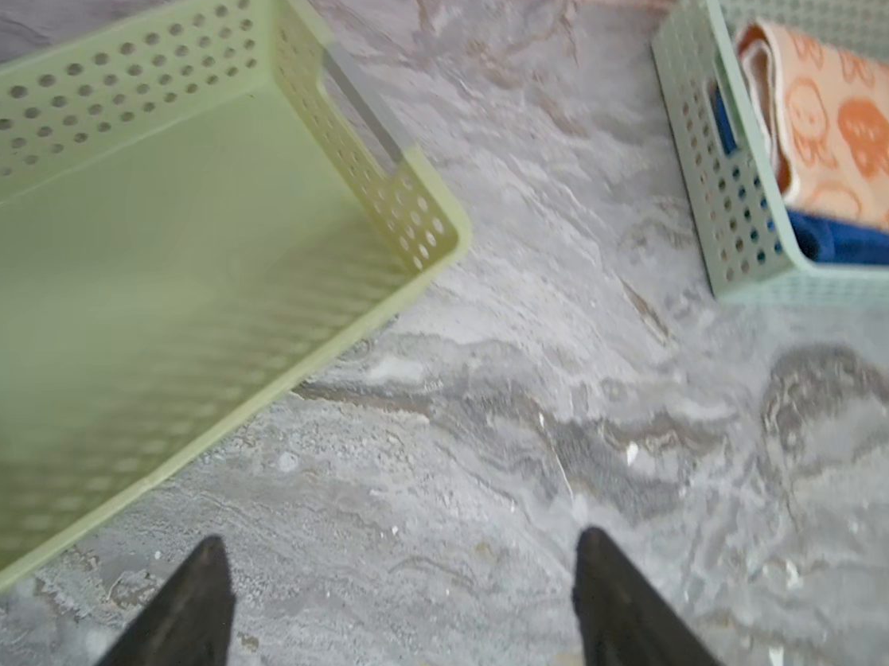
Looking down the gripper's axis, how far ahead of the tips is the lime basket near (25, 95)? around 23.4 cm
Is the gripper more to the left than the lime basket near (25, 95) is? no
